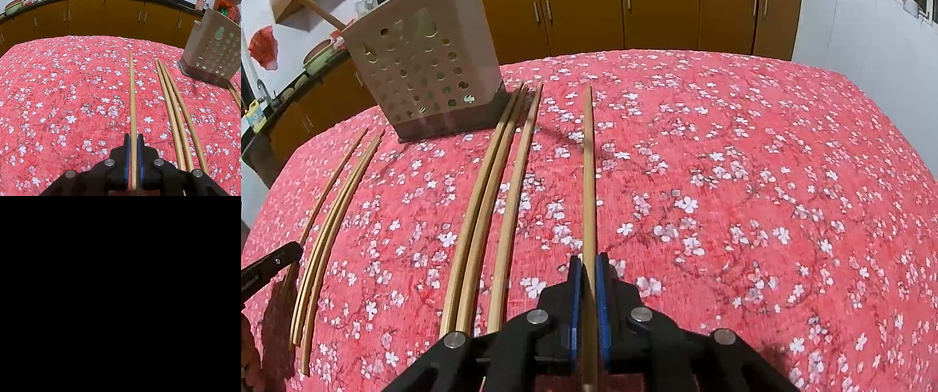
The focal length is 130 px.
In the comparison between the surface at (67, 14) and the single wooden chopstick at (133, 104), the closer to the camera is the single wooden chopstick at (133, 104).
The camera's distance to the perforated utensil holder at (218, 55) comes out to 171 millimeters.
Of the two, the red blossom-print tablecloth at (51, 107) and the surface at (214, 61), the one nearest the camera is the red blossom-print tablecloth at (51, 107).
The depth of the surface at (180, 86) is 196 millimeters.
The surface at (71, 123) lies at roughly 133 millimeters from the camera.
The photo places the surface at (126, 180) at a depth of 58 millimeters.
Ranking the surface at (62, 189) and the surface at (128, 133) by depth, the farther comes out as the surface at (128, 133).
